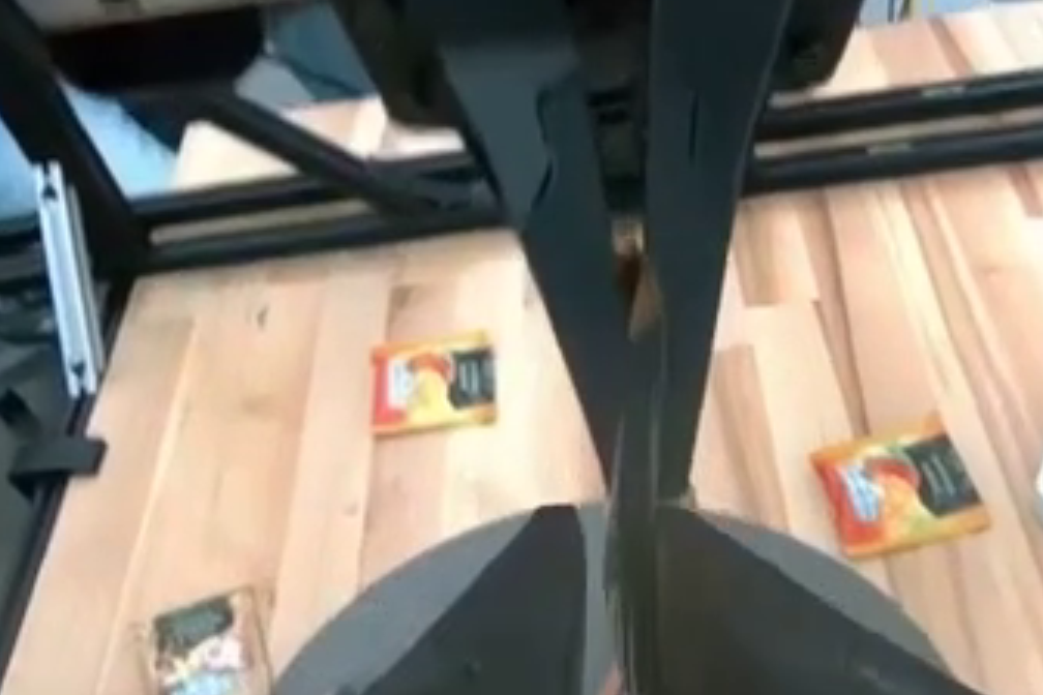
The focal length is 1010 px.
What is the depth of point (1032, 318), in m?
0.58
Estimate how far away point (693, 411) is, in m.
0.12
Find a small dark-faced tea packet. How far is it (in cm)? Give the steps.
Location: (203, 637)
Opposite edges: (147, 676), (265, 649)
Span in the image = sqrt((265 - 147)^2 + (676 - 649)^2) = 121 px
Physical span: about 6.3 cm
Depth = focal length * physical span / span in the image = 1010 * 6.3 / 121 = 52.6 cm
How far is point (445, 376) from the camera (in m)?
0.63
